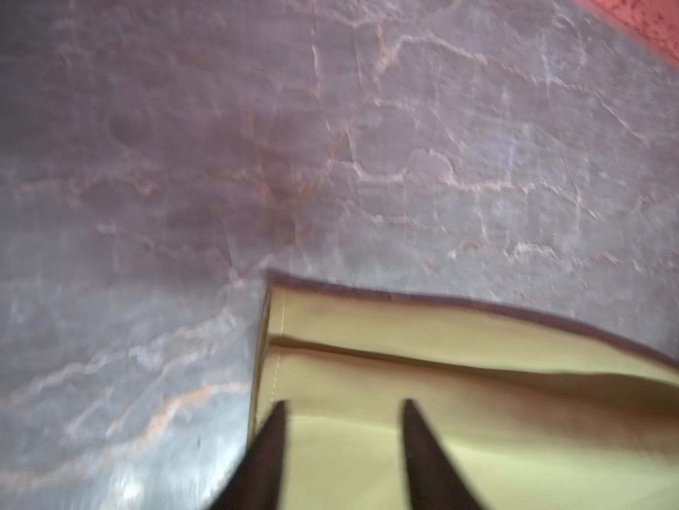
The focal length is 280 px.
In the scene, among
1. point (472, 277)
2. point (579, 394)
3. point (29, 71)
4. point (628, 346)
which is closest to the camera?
point (29, 71)

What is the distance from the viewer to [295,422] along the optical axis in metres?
0.142

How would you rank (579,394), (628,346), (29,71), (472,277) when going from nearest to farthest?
(29,71)
(472,277)
(579,394)
(628,346)

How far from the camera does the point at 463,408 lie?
0.164 m

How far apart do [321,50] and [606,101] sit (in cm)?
21.5

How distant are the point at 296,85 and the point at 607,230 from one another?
24.3 centimetres

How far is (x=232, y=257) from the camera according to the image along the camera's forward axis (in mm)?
137

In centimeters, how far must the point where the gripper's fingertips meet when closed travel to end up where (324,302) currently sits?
6.1

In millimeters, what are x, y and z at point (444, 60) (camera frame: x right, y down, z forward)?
(62, -107, 166)

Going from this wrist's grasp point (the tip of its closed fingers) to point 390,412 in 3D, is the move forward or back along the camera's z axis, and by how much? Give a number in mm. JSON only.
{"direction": "forward", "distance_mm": 57}

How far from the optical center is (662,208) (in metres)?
0.231

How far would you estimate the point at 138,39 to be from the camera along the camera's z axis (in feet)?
0.401

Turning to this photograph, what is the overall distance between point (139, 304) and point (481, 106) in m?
0.211

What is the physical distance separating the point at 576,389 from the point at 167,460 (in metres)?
0.254

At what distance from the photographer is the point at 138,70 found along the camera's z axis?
123 millimetres

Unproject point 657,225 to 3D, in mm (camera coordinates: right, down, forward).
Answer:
(262, -22, 230)

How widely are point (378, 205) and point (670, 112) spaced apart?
0.274m

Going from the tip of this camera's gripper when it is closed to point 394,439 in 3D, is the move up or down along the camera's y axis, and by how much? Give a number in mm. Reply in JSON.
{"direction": "down", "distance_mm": 44}

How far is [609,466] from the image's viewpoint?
0.619ft

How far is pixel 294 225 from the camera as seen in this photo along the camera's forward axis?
145 mm

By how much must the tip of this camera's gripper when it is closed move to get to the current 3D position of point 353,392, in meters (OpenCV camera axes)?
(0.006, 0.017, 0.052)

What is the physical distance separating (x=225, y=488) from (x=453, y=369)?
14.2 cm

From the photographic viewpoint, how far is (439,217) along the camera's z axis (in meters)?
0.169

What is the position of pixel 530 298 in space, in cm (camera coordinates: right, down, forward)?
(13.0, 2.8, 19.3)

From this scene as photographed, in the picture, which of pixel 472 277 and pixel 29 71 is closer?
pixel 29 71

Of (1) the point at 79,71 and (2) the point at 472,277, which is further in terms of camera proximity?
(2) the point at 472,277
